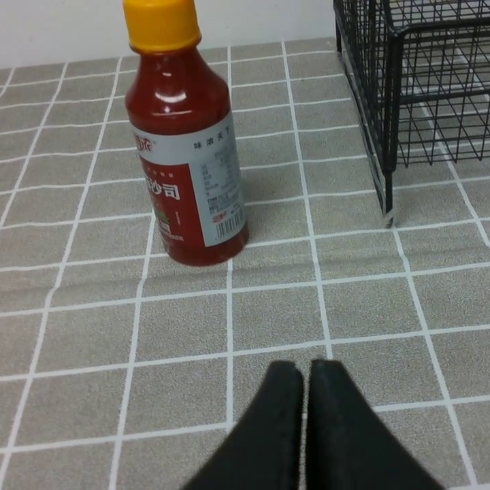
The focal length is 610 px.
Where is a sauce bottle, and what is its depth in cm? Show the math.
Pixel: (179, 111)
Edge pixels: (134, 137), (233, 123)
Apparent span = √((233 − 134)² + (137 − 123)²) = 100 px
Physical span ≈ 4.6 cm
Depth = focal length × physical span / apparent span = 610 × 4.6 / 100 = 28.1 cm
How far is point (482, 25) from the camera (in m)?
0.29
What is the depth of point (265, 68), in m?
0.51
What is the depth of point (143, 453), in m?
0.26
